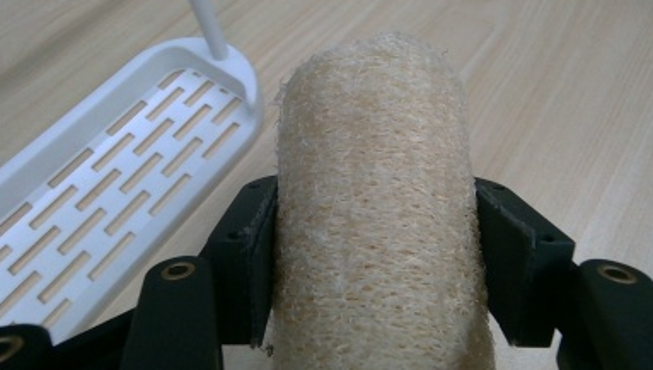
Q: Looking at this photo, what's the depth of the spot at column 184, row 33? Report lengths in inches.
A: around 7.8 in
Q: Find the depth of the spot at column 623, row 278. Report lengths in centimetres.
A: around 6.2 cm
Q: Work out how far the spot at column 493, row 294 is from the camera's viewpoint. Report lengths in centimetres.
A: around 7.5 cm
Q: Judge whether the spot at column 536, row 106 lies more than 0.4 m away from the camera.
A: no
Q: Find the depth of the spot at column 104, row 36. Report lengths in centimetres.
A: around 19.9 cm
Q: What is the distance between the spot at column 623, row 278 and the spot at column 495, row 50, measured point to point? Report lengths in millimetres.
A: around 161 mm
